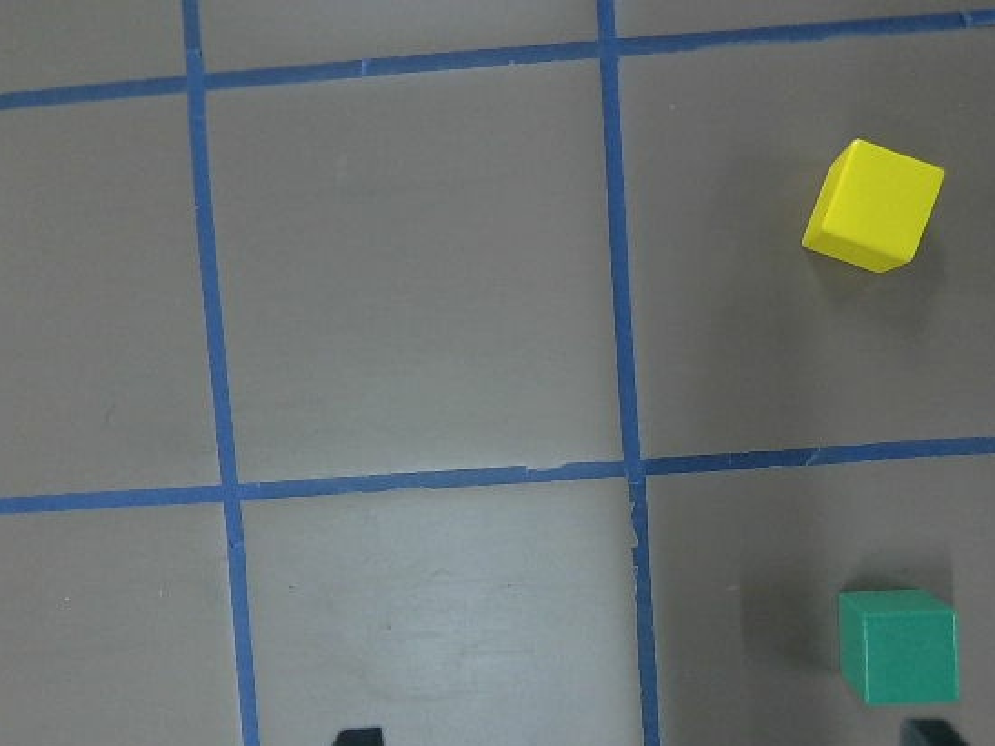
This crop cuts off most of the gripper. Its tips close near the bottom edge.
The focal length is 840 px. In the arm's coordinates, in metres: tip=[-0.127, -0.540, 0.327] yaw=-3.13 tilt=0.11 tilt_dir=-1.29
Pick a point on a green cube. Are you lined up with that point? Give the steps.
Green cube: at (899, 635)
Spot straight below the gripper: (614, 534)
Error right in the image ~ 0.145 m
Error up in the image ~ -0.050 m
Image right, in the arm's axes = (cos(yaw), sin(yaw)) = (cos(-3.13), sin(-3.13)) = (-1.000, -0.012)
Image up, in the arm's axes = (-sin(yaw), cos(yaw)) = (0.012, -1.000)
Move = error right * image right + error up * image up = 0.145 * (-1.000, -0.012) + (-0.050) * (0.012, -1.000) = (-0.146, 0.048) m
Target = tip + move = (-0.127, -0.540) + (-0.146, 0.048) = (-0.273, -0.492) m
Distance to move = sqrt((-0.146)**2 + 0.048**2) = 0.154 m
Lined up (within 0.02 m)? 0.154 >= 0.02, so no
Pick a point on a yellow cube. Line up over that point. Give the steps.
Yellow cube: at (879, 195)
Spot straight below the gripper: (614, 534)
Error right in the image ~ 0.136 m
Error up in the image ~ 0.175 m
Image right, in the arm's axes = (cos(yaw), sin(yaw)) = (cos(-3.13), sin(-3.13)) = (-1.000, -0.012)
Image up, in the arm's axes = (-sin(yaw), cos(yaw)) = (0.012, -1.000)
Move = error right * image right + error up * image up = 0.136 * (-1.000, -0.012) + 0.175 * (0.012, -1.000) = (-0.134, -0.177) m
Target = tip + move = (-0.127, -0.540) + (-0.134, -0.177) = (-0.261, -0.717) m
Distance to move = sqrt((-0.134)**2 + (-0.177)**2) = 0.222 m
Lined up already (within 0.02 m)? 0.222 >= 0.02, so no
